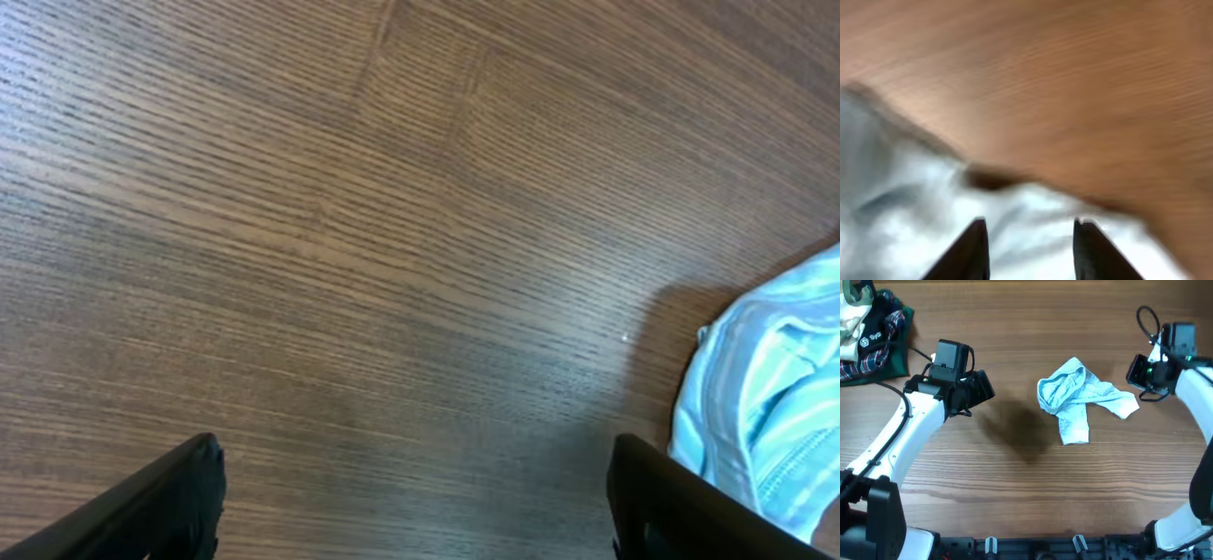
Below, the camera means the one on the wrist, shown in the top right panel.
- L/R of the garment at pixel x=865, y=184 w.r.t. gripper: Left
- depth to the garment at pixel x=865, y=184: 19.9 cm
